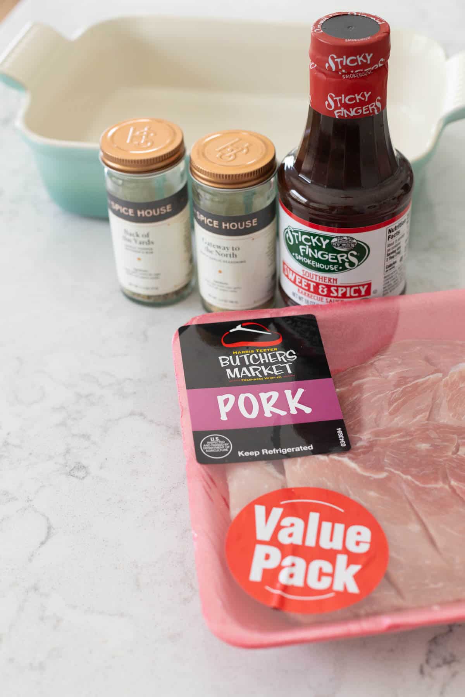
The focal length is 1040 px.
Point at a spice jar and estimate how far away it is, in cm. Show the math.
Location: (149, 209)
Edges: (138, 118), (159, 304)
Apparent span = √((159 − 138)² + (304 − 118)²) = 187 px
Actual span ≈ 11.3 cm
Depth = focal length × actual span ÷ apparent span = 1040 × 11.3 ÷ 187 = 62.8 cm
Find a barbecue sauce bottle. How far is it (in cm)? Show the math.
Location: (344, 174)
Edges: (338, 299), (353, 12)
Apparent span = √((353 − 338)² + (299 − 12)²) = 287 px
Actual span ≈ 16.1 cm
Depth = focal length × actual span ÷ apparent span = 1040 × 16.1 ÷ 287 = 58.3 cm
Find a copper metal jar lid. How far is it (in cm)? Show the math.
Location: (233, 159)
Edges: (190, 162), (274, 157)
Apparent span = √((274 − 190)² + (162 − 157)²) = 84 px
Actual span ≈ 4.9 cm
Depth = focal length × actual span ÷ apparent span = 1040 × 4.9 ÷ 84 = 60.7 cm
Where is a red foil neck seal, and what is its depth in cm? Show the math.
Location: (349, 70)
Edges: (343, 118), (355, 12)
Apparent span = √((355 − 343)² + (118 − 12)²) = 107 px
Actual span ≈ 5.6 cm
Depth = focal length × actual span ÷ apparent span = 1040 × 5.6 ÷ 107 = 54.4 cm
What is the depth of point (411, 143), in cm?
75.8
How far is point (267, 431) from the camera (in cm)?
56.4
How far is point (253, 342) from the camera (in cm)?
60.9
